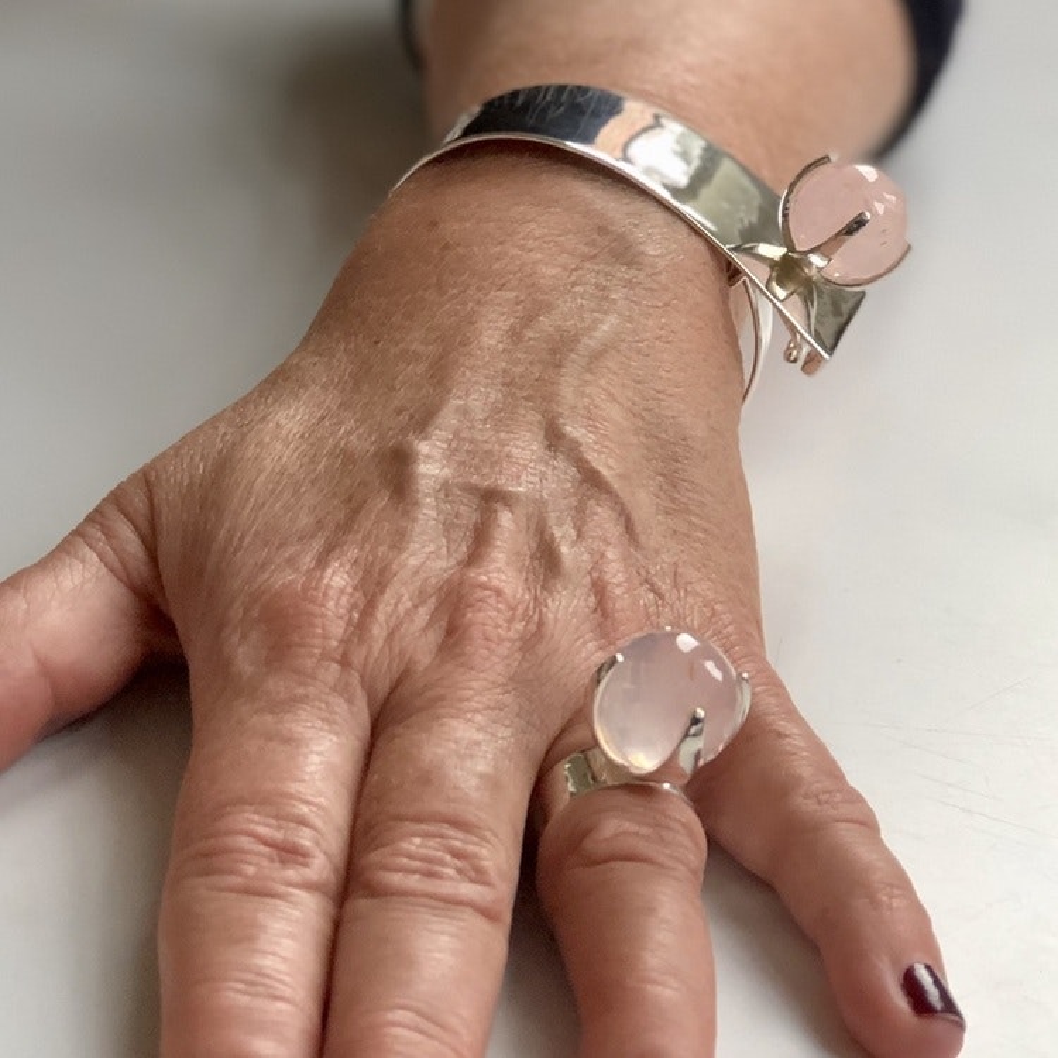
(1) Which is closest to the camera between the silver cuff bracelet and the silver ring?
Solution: silver ring
